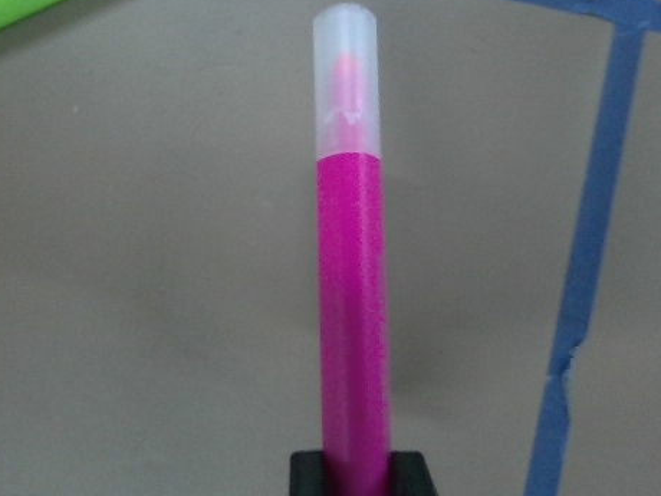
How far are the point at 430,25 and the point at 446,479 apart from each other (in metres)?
0.14

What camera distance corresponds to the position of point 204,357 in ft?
0.65

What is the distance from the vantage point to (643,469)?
0.20 m

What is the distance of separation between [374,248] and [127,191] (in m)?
0.09

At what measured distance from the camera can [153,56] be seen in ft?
0.67

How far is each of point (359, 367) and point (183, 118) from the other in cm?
10.1

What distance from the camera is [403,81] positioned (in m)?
0.21

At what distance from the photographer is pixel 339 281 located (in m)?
0.15

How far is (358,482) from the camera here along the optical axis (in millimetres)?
142

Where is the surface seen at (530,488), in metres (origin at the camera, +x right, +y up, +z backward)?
(0.059, -0.071, -0.199)

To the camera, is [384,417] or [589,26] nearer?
[384,417]

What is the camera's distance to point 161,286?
0.20m

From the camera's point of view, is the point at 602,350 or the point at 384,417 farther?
the point at 602,350

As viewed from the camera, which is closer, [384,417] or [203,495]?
[384,417]

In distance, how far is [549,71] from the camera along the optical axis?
21.0 centimetres

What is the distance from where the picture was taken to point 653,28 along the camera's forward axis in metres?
0.21

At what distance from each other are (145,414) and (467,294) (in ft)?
0.34

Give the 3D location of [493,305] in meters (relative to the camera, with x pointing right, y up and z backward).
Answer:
(0.049, -0.017, -0.203)

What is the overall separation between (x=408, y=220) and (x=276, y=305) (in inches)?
1.87

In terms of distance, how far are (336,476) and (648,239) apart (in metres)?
0.13

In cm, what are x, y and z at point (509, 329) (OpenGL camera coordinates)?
(5.4, -2.5, -20.2)
